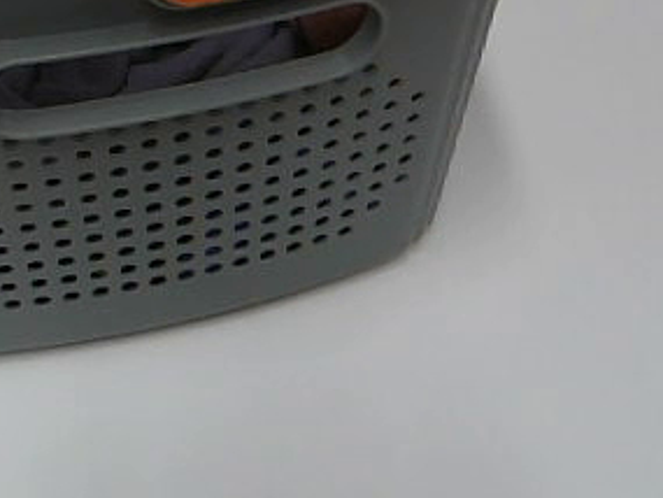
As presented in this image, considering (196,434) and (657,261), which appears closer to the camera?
(196,434)

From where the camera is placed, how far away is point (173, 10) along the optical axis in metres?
0.298

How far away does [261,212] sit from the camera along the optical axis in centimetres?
38.9

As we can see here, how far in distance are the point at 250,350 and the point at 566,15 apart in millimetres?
253

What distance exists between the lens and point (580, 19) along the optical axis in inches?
22.41

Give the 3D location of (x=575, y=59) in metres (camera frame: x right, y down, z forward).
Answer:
(0.113, -0.089, 0.550)

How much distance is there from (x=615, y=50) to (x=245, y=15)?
29.5 cm

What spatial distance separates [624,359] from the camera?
440mm

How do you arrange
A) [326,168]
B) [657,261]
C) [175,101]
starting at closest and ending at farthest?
1. [175,101]
2. [326,168]
3. [657,261]

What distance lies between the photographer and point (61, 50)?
0.971ft

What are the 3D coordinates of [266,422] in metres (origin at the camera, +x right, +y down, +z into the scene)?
(-0.023, 0.062, 0.410)

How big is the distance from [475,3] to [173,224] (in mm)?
119

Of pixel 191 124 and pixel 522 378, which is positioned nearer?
pixel 191 124

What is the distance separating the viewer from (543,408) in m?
0.424

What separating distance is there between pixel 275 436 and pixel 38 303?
0.096 metres

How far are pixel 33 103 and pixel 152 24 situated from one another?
0.483 feet

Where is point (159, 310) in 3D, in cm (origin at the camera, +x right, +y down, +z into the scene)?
(-6.3, 2.3, 41.5)

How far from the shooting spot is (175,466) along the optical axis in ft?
1.301

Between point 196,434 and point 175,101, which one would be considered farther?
point 196,434

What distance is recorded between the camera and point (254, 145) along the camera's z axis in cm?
35.9

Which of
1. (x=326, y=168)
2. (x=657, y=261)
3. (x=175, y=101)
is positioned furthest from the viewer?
(x=657, y=261)

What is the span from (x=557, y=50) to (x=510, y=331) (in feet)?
0.559

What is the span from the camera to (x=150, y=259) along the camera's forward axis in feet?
1.271
